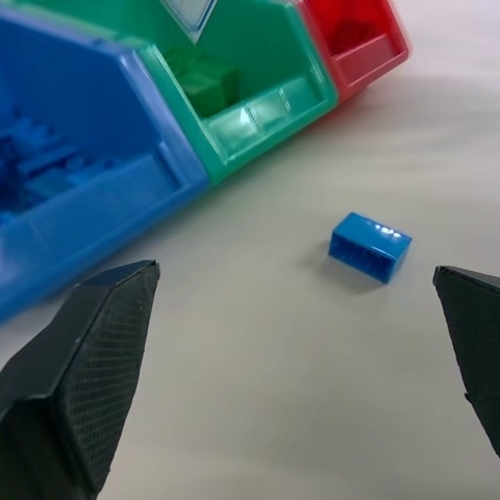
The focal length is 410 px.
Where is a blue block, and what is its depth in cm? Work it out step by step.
Pixel: (370, 246)
Edge pixels: (335, 229), (401, 262)
Size in the image = sqrt((401 - 335)^2 + (262 - 229)^2) = 74 px
True size: about 3.3 cm
Depth = focal length * true size / size in the image = 410 * 3.3 / 74 = 18.3 cm
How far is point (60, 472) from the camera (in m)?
0.06
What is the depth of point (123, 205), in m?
0.16
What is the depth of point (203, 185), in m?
0.18
